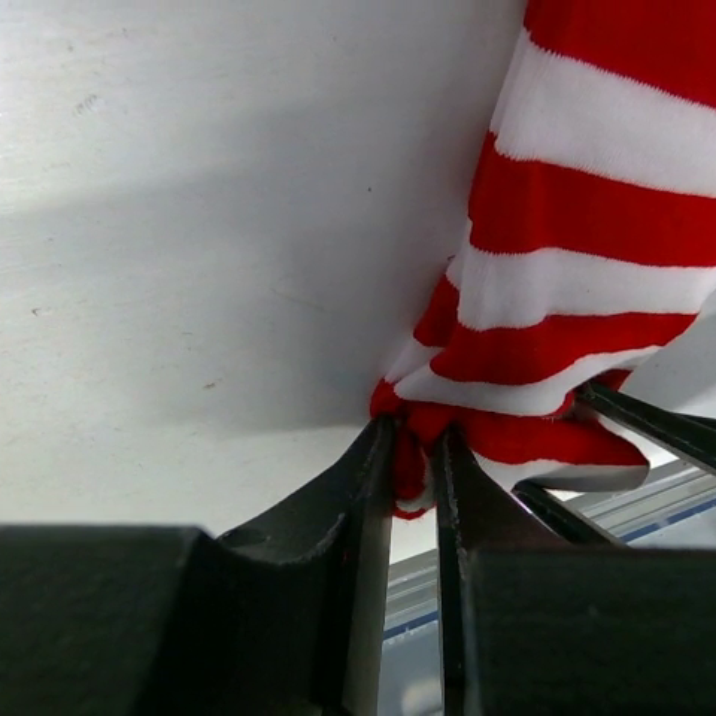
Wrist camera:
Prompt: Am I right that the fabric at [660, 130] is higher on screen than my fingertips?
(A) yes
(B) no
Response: A

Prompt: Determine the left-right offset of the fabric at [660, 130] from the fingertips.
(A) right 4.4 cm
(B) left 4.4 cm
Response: A

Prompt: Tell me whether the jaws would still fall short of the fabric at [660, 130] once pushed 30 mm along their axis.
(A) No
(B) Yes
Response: A

